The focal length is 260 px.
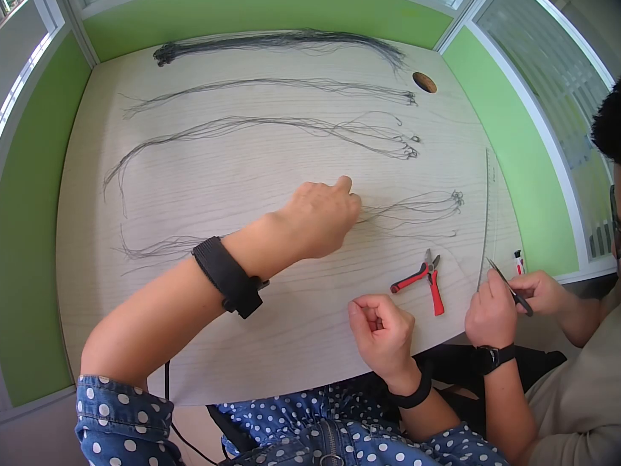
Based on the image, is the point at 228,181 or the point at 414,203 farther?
the point at 414,203

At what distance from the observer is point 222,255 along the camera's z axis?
0.182m

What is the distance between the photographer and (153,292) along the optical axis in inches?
6.33

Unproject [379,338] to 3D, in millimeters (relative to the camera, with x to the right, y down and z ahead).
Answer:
(76, 114, 262)

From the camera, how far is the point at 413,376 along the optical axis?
267 millimetres

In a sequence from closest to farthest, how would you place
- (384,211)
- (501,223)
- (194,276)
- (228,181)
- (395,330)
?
(194,276) → (395,330) → (228,181) → (384,211) → (501,223)

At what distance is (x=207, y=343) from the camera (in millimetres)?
262

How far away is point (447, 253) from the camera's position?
0.355 meters

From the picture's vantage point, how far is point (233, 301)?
0.186 meters

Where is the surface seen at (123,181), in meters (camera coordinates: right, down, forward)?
(-0.250, -0.070, 0.281)

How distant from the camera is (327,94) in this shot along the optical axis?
0.373 meters

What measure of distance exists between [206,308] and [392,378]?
0.226m

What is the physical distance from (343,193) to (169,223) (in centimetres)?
20.7

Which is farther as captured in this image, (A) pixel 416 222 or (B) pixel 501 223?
(B) pixel 501 223

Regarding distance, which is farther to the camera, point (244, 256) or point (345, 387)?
point (345, 387)

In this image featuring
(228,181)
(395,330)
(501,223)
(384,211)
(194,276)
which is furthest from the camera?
(501,223)

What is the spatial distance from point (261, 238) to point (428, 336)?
0.277m

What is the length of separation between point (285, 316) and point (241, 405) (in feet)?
0.904

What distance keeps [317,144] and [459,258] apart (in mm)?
276

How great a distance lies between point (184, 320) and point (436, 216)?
35.6cm

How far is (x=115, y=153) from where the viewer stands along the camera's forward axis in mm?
285

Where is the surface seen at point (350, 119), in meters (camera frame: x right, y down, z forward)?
(0.063, -0.174, 0.371)

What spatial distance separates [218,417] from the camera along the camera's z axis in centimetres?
40.8
